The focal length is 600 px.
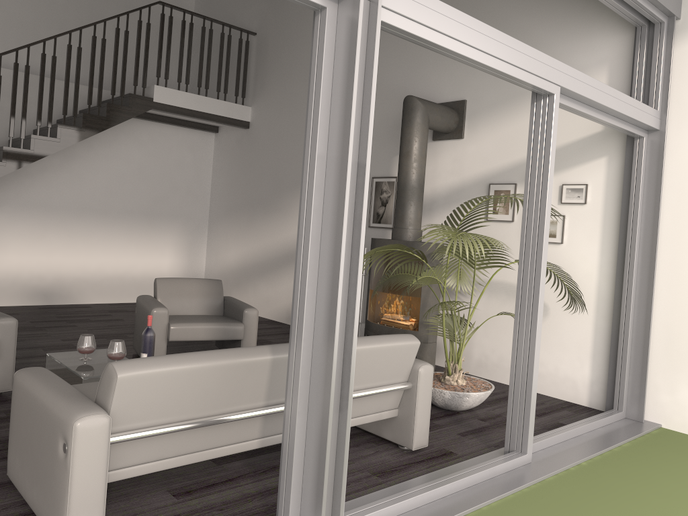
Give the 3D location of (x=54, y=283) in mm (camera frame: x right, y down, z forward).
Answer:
(-3899, 649, 8008)

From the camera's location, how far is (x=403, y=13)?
2.52 metres

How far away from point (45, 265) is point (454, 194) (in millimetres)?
5507

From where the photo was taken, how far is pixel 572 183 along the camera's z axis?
16.6ft

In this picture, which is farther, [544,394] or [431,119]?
[431,119]

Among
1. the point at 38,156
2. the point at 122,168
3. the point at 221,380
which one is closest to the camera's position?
the point at 221,380

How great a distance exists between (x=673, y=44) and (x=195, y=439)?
4298mm

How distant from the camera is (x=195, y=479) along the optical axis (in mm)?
2963

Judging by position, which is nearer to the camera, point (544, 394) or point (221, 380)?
point (221, 380)

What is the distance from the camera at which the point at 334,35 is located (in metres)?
2.39

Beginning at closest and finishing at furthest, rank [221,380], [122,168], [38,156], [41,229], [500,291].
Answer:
1. [221,380]
2. [500,291]
3. [38,156]
4. [41,229]
5. [122,168]

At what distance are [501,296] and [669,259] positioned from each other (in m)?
1.49

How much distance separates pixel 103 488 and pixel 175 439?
0.37 m

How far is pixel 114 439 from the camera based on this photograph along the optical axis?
2326 mm

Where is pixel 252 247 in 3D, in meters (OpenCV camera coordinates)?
(-1.32, 0.18, 8.57)

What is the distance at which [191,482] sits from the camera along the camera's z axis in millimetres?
2922

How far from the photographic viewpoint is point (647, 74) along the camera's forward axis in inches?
180

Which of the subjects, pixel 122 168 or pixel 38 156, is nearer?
pixel 38 156

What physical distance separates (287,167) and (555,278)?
4224mm

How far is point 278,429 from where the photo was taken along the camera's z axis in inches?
117

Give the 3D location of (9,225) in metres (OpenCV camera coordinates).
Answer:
(-4.27, -0.12, 7.61)

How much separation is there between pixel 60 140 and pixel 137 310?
9.12 ft

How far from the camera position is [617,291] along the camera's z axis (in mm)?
4650
